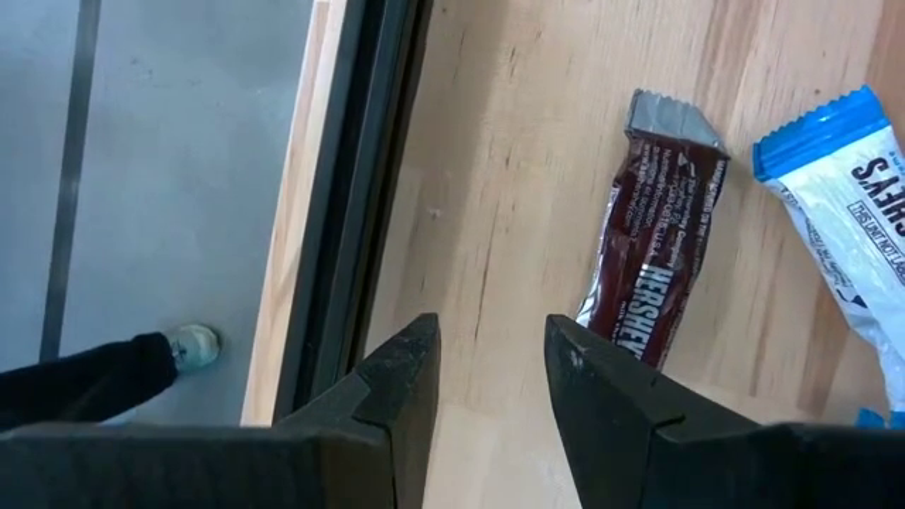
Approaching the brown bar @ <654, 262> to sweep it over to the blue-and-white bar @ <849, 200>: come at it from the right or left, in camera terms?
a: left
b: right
a
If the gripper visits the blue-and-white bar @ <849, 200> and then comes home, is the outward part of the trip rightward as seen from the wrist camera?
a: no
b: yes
b
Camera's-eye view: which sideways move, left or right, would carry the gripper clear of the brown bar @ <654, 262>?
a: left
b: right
a
